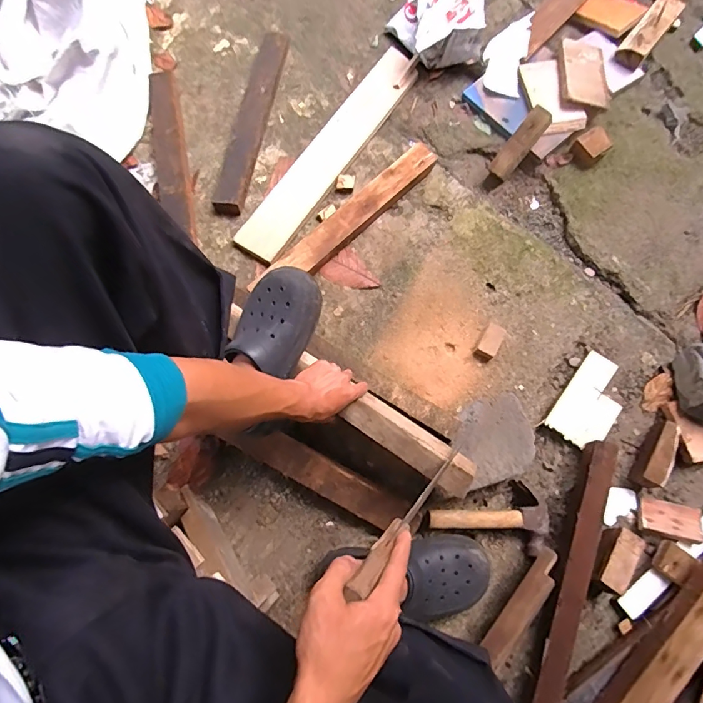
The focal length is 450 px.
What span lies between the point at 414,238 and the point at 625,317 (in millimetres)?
458

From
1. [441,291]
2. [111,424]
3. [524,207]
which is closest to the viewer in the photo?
[111,424]

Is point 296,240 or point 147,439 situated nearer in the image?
point 147,439

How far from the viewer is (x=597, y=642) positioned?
0.73 m

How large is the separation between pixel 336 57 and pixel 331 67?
36 millimetres

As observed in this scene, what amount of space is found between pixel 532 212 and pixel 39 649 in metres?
1.08

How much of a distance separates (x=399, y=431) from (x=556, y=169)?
765 mm

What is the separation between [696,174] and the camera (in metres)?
1.01

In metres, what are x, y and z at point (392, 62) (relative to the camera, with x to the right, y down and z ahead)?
(0.099, -0.701, 1.083)

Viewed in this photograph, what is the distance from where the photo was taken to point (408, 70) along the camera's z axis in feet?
3.52

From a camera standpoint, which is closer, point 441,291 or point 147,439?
point 147,439

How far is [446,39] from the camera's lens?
1.01 m

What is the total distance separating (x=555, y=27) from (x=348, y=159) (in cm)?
61.2

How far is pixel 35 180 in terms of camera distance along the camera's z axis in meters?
0.27

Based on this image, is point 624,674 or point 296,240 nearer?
point 624,674

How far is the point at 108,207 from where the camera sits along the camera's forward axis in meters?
0.30

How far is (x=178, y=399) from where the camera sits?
358mm

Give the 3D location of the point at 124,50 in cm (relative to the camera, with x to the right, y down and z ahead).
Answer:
(-52.3, -69.1, 102.6)

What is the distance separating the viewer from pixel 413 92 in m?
1.07

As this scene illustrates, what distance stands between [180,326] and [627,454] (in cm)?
80.4

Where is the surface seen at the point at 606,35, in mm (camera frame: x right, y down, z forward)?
(620, -768, 1085)

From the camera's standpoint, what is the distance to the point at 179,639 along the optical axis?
39.6cm

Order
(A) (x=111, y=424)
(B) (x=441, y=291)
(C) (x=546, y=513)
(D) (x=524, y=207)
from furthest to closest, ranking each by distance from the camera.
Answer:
(D) (x=524, y=207), (B) (x=441, y=291), (C) (x=546, y=513), (A) (x=111, y=424)
